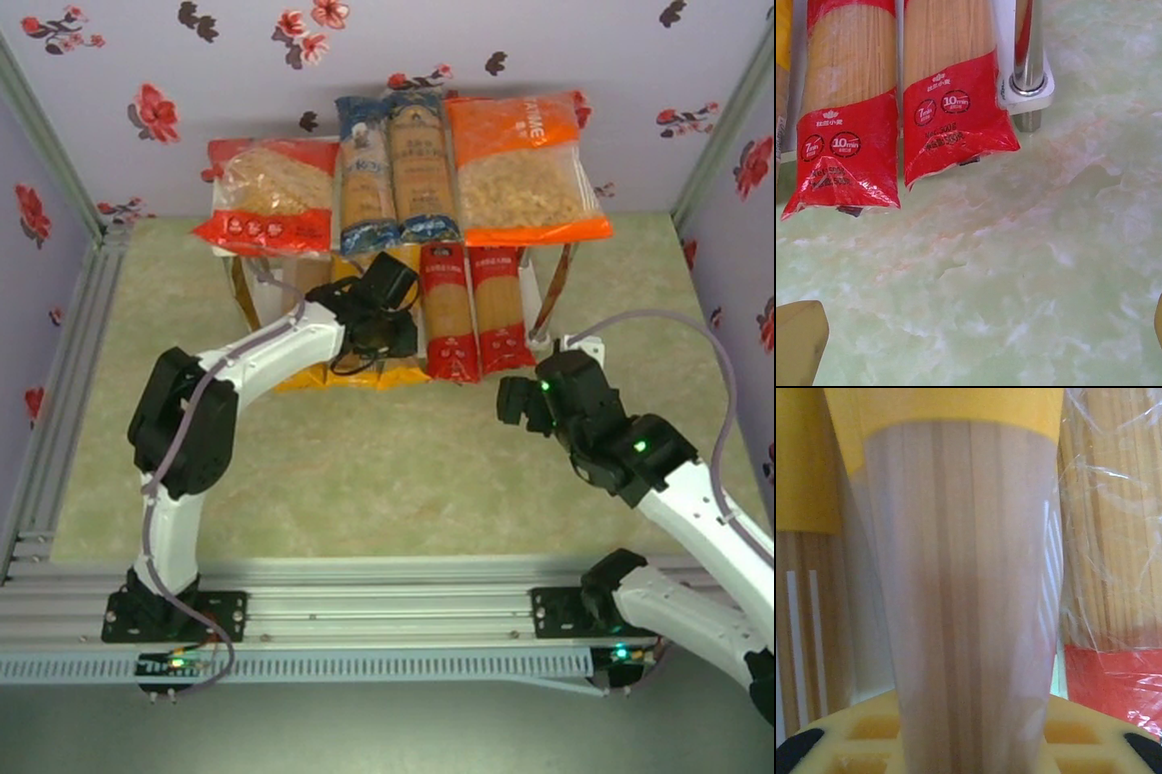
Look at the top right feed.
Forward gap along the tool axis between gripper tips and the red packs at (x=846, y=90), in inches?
Looks like 7.5 inches.
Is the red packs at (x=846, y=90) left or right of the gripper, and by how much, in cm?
Should be 10.7 centimetres left.
